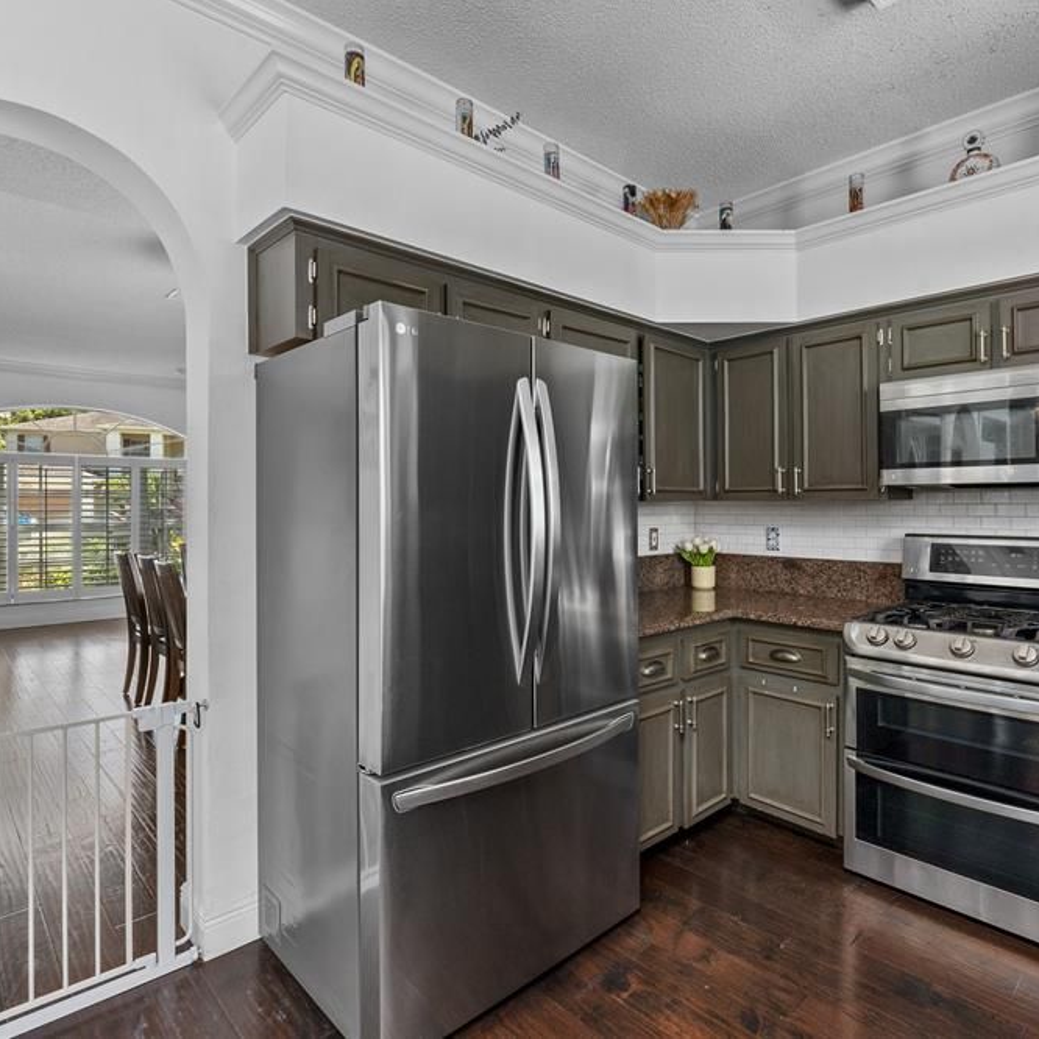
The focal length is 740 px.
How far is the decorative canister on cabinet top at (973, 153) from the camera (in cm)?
289.6
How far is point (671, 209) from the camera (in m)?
3.29
